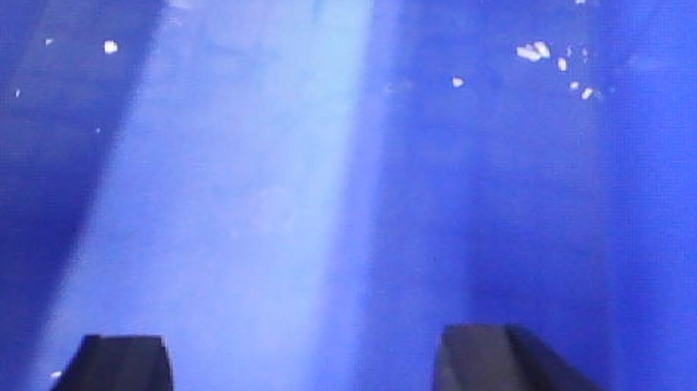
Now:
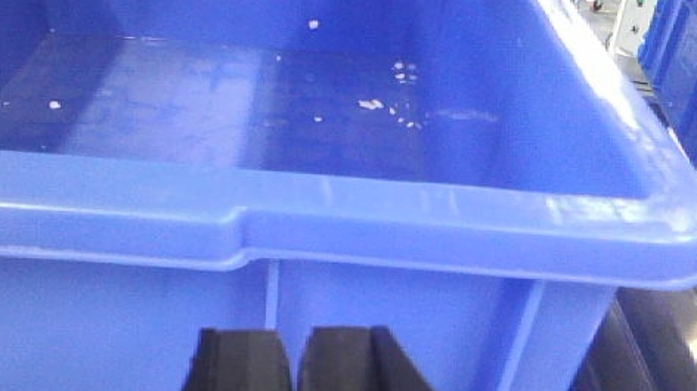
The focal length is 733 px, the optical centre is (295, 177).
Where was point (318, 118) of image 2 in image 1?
[457, 80]
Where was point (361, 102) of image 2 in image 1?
[519, 46]
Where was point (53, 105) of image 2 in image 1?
[109, 47]
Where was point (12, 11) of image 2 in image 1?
out of view
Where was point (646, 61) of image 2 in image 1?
out of view
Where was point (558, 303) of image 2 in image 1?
out of view
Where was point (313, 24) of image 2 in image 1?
out of view
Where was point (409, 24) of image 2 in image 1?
out of view
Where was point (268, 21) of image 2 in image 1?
out of view
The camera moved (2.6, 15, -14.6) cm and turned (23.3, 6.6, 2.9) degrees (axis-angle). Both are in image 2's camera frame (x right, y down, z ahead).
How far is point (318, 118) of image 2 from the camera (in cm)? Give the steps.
Same point in image 1: (457, 80)
Lens distortion: small
With the camera's turn undone = (457, 80) rotated by (-23.3, -6.6, -2.9) degrees = (375, 377)
Parallax in y = 377 - 118 = 259 px
Pixels from centre = 377 - 177 = 200 px
Depth = (focal length * move down - pixels from centre * move ahead) / parallax = (733 * 15 - 200 * (-14.6)) / 259 = (10995 - (-2920)) / 259 = 13915 / 259 = 53.7 cm
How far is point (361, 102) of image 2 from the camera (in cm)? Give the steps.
Same point in image 1: (519, 46)
Lens distortion: small
With the camera's turn undone = (519, 46) rotated by (-23.3, -6.6, -2.9) degrees = (431, 339)
Parallax in y = 339 - 102 = 237 px
Pixels from centre = 339 - 177 = 162 px
Depth = (focal length * move down - pixels from centre * move ahead) / parallax = (733 * 15 - 162 * (-14.6)) / 237 = (10995 - (-2365.2)) / 237 = 13360.2 / 237 = 56.4 cm
